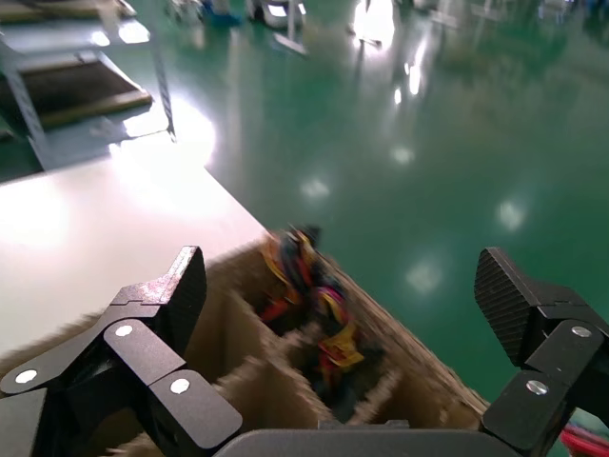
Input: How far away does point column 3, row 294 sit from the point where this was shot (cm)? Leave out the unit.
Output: 70.9
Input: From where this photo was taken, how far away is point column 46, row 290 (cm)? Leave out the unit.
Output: 71.8
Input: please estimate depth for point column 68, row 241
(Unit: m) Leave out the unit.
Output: 0.807
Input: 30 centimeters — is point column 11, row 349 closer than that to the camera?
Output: no
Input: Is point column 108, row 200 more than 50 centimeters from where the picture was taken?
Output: yes
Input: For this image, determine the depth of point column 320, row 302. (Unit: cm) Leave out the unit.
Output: 34.6
